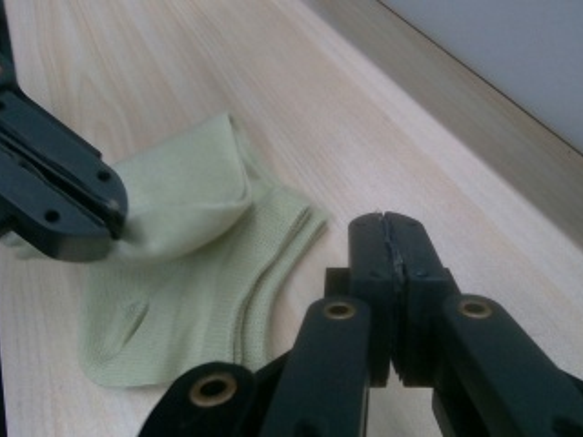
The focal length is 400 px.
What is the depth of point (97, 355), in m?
0.151
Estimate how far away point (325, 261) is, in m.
0.156
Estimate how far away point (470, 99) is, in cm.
18.4
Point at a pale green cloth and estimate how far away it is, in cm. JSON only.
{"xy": [215, 261], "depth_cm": 16.1}
